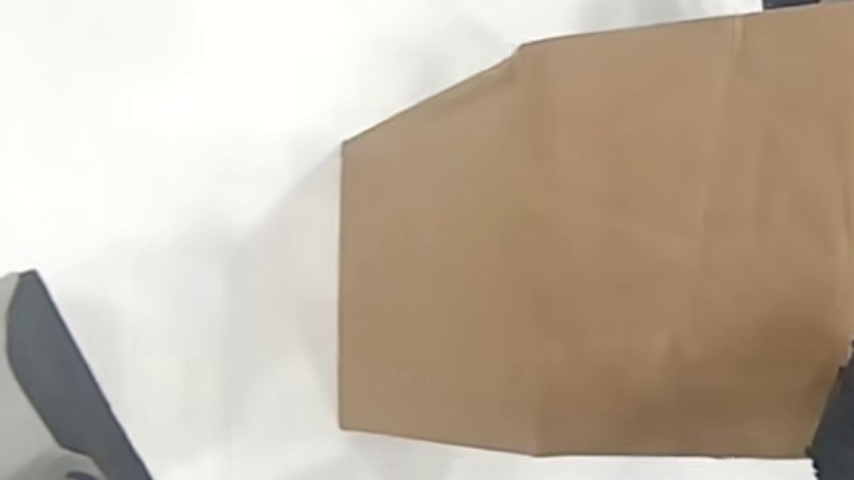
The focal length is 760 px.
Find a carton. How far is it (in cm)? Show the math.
Pixel: (661, 245)
Edge pixels: (657, 25), (667, 455)
Size in the image = sqrt((667 - 657)^2 + (455 - 25)^2) = 430 px
True size ≈ 7.4 cm
Depth = focal length * true size / size in the image = 760 * 7.4 / 430 = 13.1 cm
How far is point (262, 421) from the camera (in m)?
0.18
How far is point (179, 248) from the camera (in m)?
0.17
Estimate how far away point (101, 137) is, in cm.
16.7
